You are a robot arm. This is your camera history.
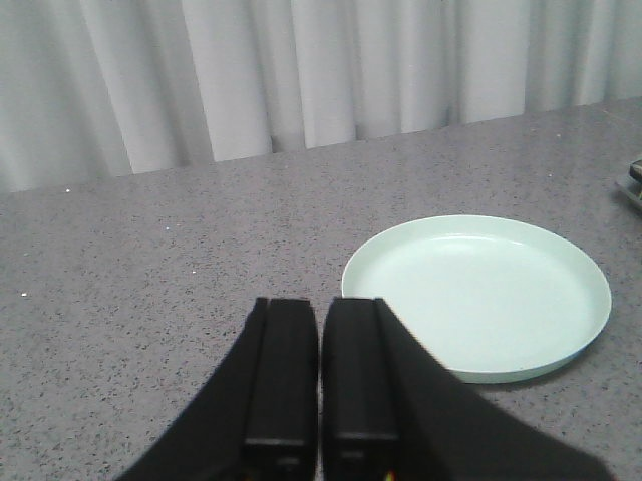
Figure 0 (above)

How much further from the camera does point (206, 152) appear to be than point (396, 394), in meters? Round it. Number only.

0.64

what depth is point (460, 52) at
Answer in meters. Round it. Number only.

0.70

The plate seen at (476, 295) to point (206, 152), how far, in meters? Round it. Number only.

0.47

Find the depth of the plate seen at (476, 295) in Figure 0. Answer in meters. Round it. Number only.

0.37

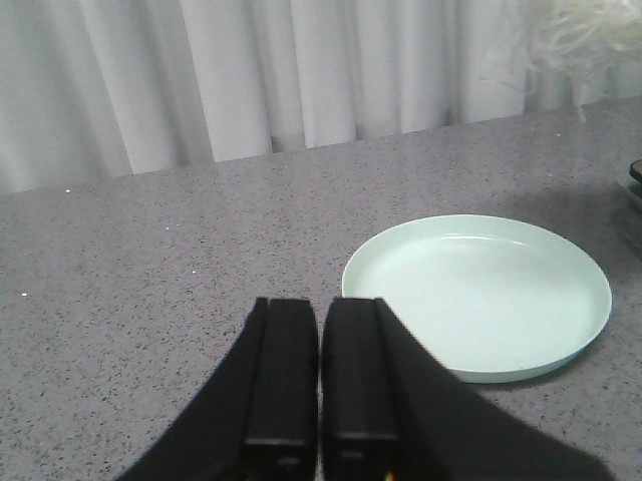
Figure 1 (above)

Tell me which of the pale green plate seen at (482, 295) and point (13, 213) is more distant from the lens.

point (13, 213)

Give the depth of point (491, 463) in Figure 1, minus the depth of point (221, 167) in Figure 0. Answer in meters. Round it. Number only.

-0.61

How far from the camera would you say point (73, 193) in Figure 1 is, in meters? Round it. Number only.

0.65

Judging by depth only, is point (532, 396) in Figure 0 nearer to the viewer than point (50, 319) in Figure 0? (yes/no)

Yes.

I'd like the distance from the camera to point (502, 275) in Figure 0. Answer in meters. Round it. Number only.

0.39

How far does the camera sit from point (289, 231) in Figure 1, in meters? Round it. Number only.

0.49

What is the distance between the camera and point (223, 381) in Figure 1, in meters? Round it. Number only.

0.08

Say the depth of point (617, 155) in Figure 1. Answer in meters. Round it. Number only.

0.55

